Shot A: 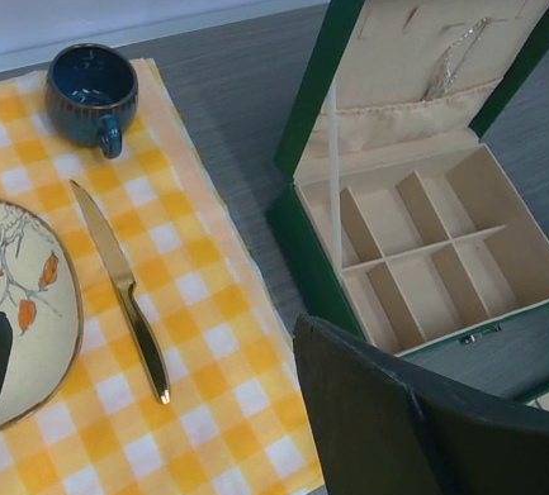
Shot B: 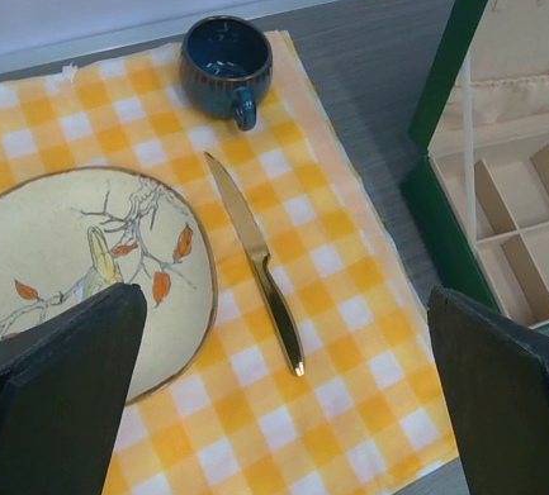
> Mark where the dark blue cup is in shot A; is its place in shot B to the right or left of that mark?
Right
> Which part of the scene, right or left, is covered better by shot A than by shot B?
Right
